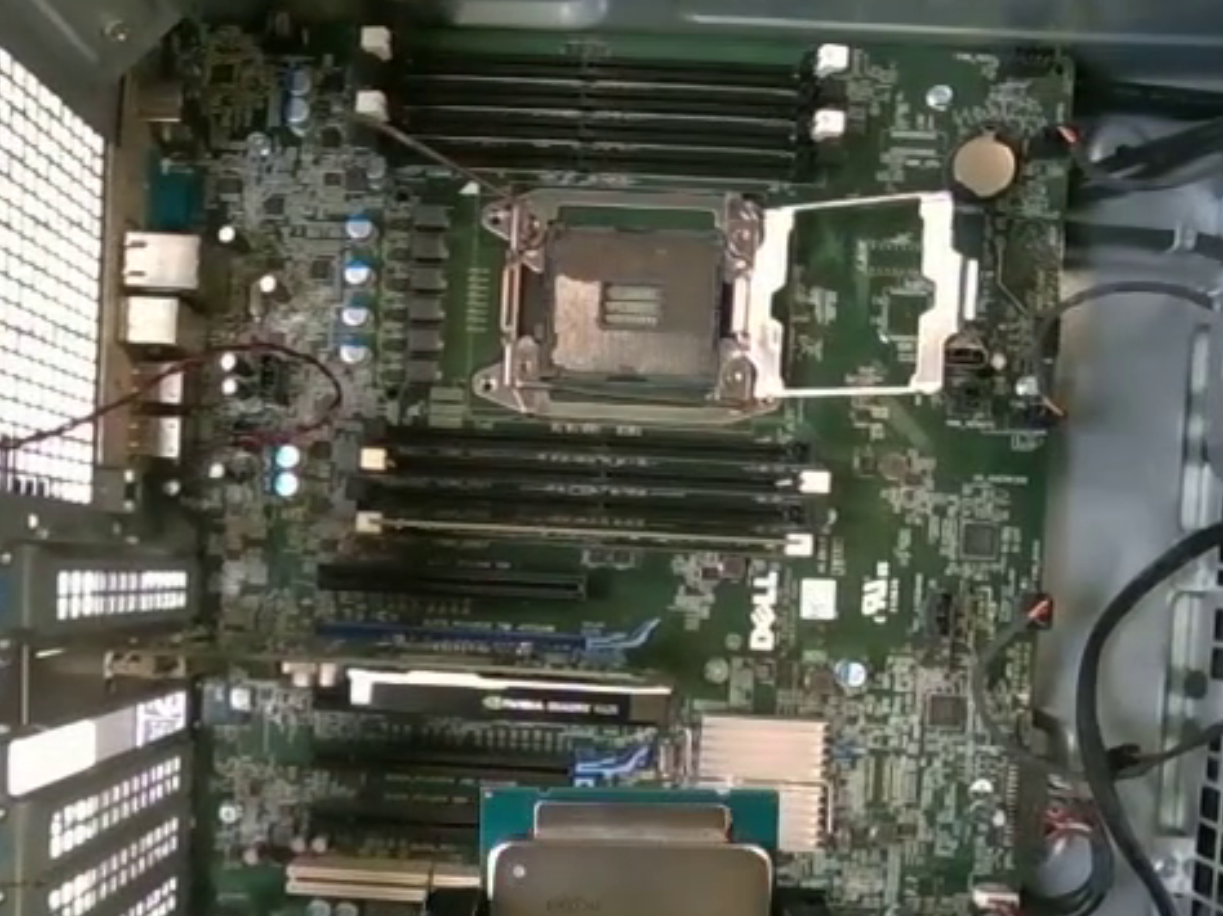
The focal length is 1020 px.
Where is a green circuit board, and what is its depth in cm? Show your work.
Pixel: (654, 465)
Edge pixels: (204, 492), (1043, 507)
Size in pixels = sqrt((1043 - 204)^2 + (507 - 492)^2) = 839 px
Real size: about 28.5 cm
Depth = focal length * real size / size in pixels = 1020 * 28.5 / 839 = 34.6 cm
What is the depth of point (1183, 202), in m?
0.355
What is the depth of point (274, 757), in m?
0.353
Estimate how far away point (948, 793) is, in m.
0.348
